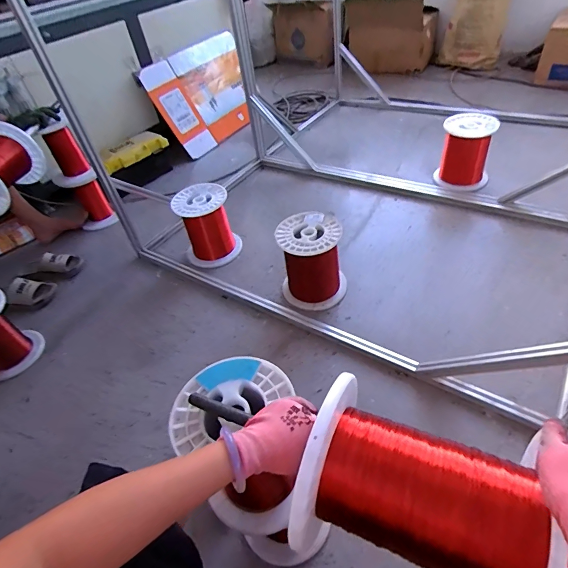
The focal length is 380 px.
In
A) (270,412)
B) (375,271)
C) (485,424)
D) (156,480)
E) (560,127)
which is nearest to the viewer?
(156,480)

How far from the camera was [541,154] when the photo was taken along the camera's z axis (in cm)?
174.3

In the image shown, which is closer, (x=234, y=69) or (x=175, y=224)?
(x=175, y=224)

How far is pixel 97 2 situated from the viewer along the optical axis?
1694mm

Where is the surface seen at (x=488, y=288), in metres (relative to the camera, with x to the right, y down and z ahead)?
(0.642, 0.013, 1.202)

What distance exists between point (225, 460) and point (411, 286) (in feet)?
3.237

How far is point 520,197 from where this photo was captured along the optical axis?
4.588 ft

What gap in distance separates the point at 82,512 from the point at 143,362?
82.7 cm

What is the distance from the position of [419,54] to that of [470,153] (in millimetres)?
1325

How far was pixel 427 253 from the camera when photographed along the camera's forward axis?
1.346 metres

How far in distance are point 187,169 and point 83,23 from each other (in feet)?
2.443

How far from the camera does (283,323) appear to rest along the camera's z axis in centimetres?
115.1

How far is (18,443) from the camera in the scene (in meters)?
1.016

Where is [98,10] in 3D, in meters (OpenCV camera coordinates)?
(-0.840, -1.237, 1.731)

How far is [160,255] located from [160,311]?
0.309 metres

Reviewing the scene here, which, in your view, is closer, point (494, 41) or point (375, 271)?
point (375, 271)

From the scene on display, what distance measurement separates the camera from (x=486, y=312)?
1.129 metres

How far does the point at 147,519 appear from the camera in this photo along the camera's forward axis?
0.352 m

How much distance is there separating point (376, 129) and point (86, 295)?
5.214 ft

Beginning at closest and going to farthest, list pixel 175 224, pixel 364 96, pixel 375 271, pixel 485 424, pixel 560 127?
1. pixel 485 424
2. pixel 375 271
3. pixel 175 224
4. pixel 560 127
5. pixel 364 96

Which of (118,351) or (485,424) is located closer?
(485,424)

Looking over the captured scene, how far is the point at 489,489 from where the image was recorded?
35.7cm

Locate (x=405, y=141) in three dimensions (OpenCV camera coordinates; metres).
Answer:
(0.604, -0.709, 1.897)
